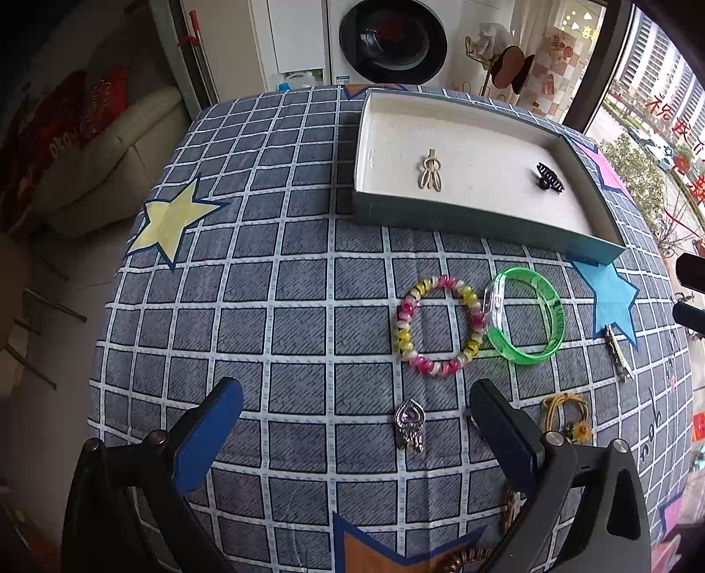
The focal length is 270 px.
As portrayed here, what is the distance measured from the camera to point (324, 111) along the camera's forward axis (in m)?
0.298

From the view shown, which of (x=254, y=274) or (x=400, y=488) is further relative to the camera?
(x=254, y=274)

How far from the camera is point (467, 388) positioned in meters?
0.163

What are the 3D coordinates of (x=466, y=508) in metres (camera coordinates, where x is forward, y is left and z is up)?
(0.129, -0.073, -0.136)

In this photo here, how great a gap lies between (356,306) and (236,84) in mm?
1113

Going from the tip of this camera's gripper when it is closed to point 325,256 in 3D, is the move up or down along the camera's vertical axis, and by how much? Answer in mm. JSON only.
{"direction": "up", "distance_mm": 68}

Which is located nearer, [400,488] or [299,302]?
[400,488]

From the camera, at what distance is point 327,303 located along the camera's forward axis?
188 mm

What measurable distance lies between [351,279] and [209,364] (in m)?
0.120

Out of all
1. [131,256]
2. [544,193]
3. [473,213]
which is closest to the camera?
[473,213]

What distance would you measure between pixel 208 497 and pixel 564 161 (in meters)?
0.531

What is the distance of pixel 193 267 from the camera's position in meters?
0.202

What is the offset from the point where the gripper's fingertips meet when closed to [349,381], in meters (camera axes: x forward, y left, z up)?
(0.036, 0.004, -0.016)

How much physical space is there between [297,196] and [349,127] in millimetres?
130

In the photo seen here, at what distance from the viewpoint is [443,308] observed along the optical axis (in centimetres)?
18.5

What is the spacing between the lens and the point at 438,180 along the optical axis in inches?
9.12

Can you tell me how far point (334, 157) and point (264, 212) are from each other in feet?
0.318

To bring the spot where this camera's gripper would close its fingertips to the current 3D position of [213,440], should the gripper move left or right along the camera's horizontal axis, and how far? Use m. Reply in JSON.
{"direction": "left", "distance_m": 0.048}

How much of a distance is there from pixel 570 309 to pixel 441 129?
0.250 metres

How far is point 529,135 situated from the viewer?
0.897ft

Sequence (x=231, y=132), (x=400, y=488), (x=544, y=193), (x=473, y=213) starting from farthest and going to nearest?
(x=231, y=132) > (x=544, y=193) > (x=473, y=213) > (x=400, y=488)

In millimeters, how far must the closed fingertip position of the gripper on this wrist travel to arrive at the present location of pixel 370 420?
47

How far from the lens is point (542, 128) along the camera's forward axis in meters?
0.257

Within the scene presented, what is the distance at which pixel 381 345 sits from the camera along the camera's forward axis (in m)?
0.176

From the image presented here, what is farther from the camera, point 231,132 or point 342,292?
point 231,132

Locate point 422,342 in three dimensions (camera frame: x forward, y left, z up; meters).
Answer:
(0.177, -0.045, -0.027)

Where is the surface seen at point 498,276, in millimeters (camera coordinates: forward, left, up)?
(187, -109, 19)
